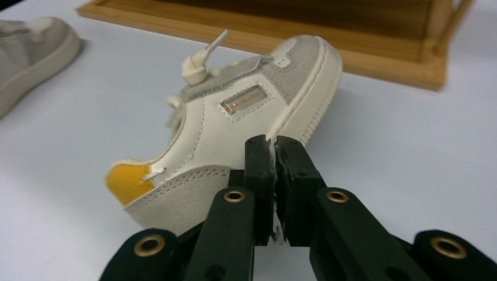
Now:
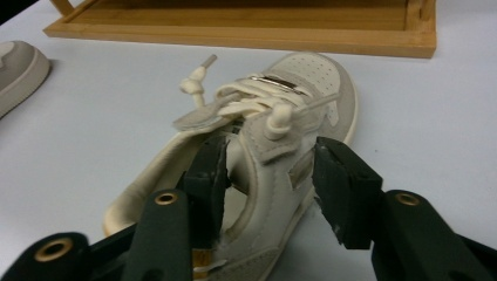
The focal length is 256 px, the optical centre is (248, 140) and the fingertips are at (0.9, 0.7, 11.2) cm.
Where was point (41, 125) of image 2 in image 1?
[71, 101]
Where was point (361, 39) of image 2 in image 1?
[379, 65]
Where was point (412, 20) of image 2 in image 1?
[426, 55]
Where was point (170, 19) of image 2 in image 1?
[200, 17]
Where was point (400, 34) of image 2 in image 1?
[414, 66]
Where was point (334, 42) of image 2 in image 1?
[354, 64]
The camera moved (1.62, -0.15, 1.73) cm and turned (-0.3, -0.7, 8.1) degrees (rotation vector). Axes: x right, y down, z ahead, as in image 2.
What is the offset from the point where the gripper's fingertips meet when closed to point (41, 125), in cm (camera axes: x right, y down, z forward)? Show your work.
In image 1: (71, 101)
Lens distortion: small
Corrected for the turn = (71, 101) rotated by (0.3, 0.7, -8.1) degrees = (72, 125)
Parallax in x = 72 − 41 = 31 px
Pixels from centre = 72 − 248 = -176 px
Depth = (focal length × move right − pixels from centre × move ahead) / parallax = (256 × 1.62 − (-176) × 1.73) / 31 = (414.72 − (-304.48)) / 31 = 719.2 / 31 = 23.2 cm
Right of the camera ≈ -19.0 cm
Down from the camera ≈ -1.3 cm
From the fingertips = (right, down, depth) − fingertips = (-19.0, -1.3, 23.2) − (0.9, 0.7, 11.2) = (-19.9, -2.0, 12.0) cm
Would closing now pinch that exact spot? no
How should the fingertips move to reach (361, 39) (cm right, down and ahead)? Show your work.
In image 1: (379, 65)
Lens distortion: small
Corrected for the turn = (379, 65) rotated by (0.3, 0.7, -8.1) degrees = (371, 45)
Parallax in x = 371 − 361 = 10 px
Pixels from centre = 371 − 248 = 123 px
Depth = (focal length × move right − pixels from centre × move ahead) / parallax = (256 × 1.62 − 123 × 1.73) / 10 = (414.72 − 212.79) / 10 = 201.93 / 10 = 20.2 cm
Right of the camera ≈ 9.0 cm
Down from the camera ≈ -8.1 cm
From the fingertips = (right, down, depth) − fingertips = (9.0, -8.1, 20.2) − (0.9, 0.7, 11.2) = (8.1, -8.8, 9.0) cm
Would closing now pinch that exact spot? no
